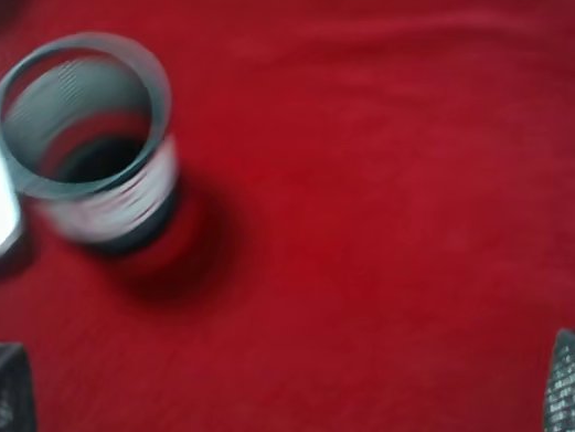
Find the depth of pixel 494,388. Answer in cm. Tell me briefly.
Pixel 494,388 has a depth from the camera of 38.0 cm.
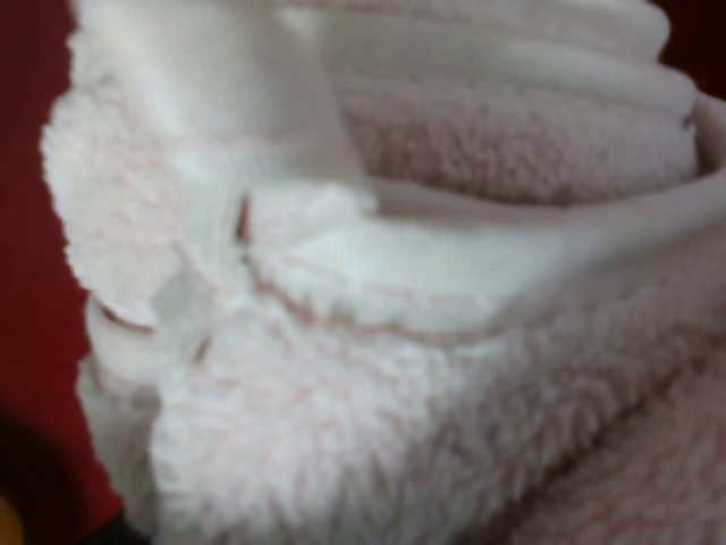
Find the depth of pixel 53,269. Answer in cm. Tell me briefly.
Pixel 53,269 has a depth from the camera of 16.9 cm.
